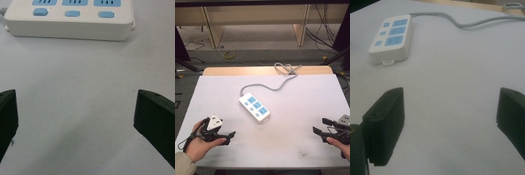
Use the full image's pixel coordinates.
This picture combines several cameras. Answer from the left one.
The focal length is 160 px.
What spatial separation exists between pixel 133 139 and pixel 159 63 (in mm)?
103

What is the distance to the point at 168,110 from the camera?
0.08 metres

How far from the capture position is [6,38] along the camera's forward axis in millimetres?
216

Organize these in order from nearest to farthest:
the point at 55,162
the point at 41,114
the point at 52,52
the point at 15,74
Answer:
the point at 55,162 < the point at 41,114 < the point at 15,74 < the point at 52,52

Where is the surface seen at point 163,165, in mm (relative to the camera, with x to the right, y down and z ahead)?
(65, 67, 147)

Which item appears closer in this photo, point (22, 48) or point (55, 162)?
point (55, 162)

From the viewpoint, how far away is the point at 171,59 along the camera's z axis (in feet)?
0.69

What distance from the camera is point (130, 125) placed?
163 millimetres

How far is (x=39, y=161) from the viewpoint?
139mm

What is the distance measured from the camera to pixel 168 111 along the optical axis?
3.10 inches

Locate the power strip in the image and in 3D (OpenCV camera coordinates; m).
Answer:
[70,22], at (-0.022, -0.081, 0.194)

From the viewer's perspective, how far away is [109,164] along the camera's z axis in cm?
14.3

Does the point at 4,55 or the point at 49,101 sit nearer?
the point at 49,101

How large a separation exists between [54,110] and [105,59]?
9.2 cm

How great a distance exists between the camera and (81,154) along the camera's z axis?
145 mm

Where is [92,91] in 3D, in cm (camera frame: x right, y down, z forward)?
(0.5, 0.4, 18.0)

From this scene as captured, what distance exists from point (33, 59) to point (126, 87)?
0.12 meters

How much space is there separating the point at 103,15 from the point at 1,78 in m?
0.15
